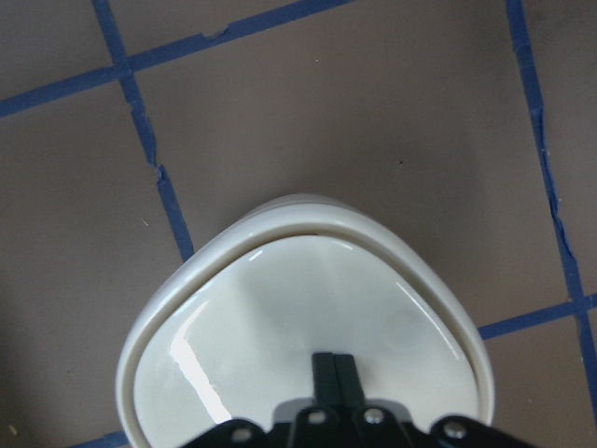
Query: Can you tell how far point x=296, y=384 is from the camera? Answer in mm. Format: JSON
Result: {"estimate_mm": 164}
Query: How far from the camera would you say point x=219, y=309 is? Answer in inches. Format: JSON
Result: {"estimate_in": 6.2}
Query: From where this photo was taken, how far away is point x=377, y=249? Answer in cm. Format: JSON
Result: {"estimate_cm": 15.4}
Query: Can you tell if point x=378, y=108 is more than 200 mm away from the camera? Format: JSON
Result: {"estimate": true}
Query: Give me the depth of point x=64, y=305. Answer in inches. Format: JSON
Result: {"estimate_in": 11.5}
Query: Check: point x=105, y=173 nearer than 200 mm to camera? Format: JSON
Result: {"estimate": false}
